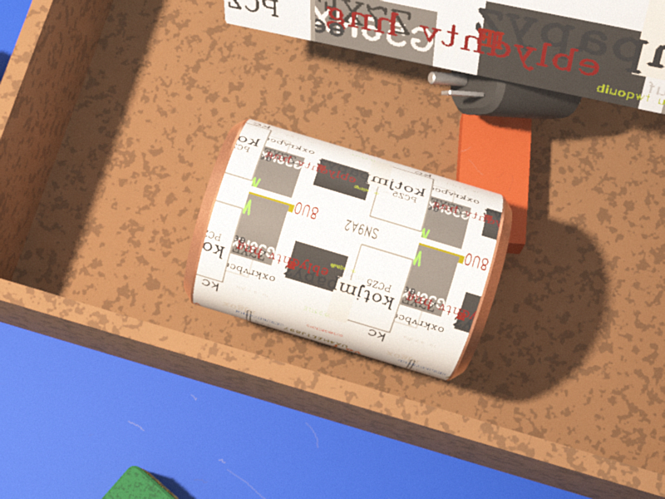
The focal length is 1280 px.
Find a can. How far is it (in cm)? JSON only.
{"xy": [347, 249], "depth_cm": 45.6}
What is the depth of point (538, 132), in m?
0.555
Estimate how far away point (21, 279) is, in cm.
54.0
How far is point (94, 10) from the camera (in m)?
0.547
